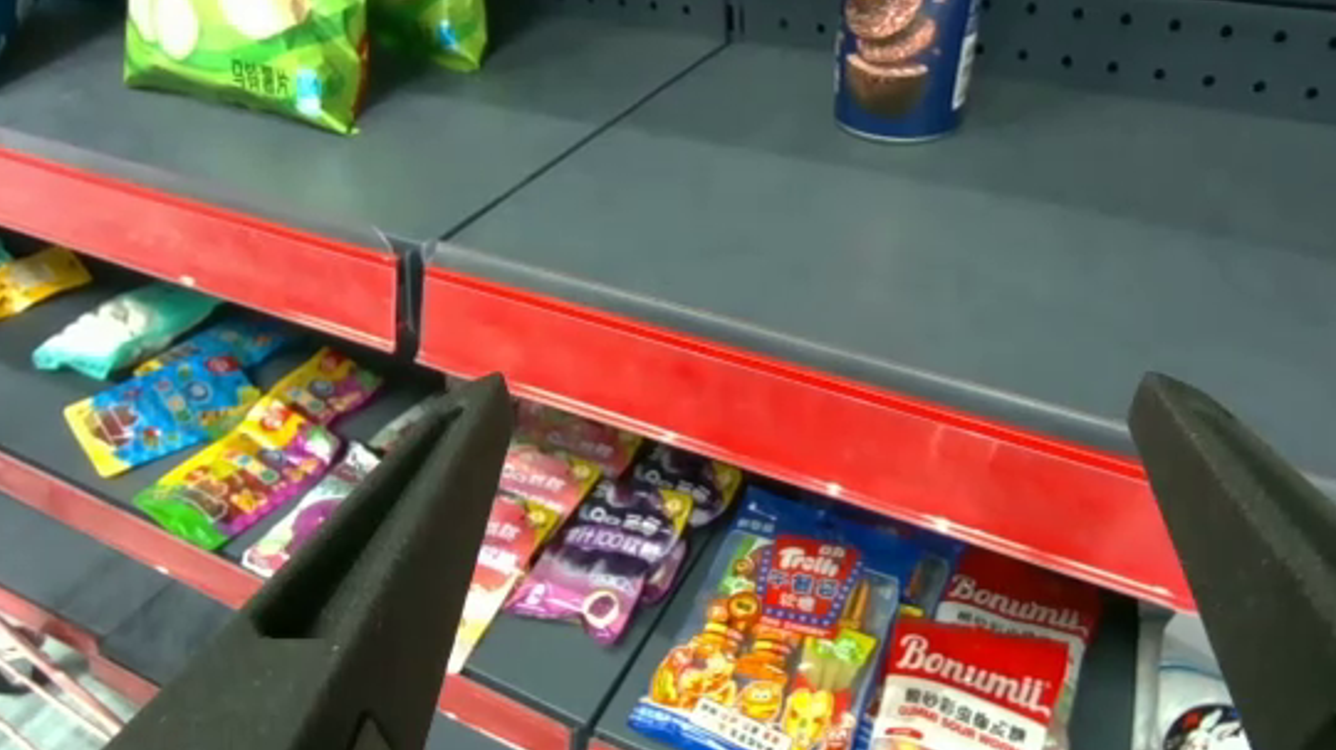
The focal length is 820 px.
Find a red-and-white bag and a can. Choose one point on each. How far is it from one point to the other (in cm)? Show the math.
Red-and-white bag: at (1013, 600), depth ≈ 68.1 cm
Can: at (882, 82), depth ≈ 37.8 cm
Gap across the image ≈ 34.2 cm
Depth gap = 68.1 - 37.8 = 30.3 cm
Total distance = sqrt(gap across the image^2 + depth gap^2) = sqrt(34.2^2 + 30.3^2) = 45.7 cm
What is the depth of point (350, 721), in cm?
7.6
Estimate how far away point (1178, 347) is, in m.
0.271
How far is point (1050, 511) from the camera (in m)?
0.245
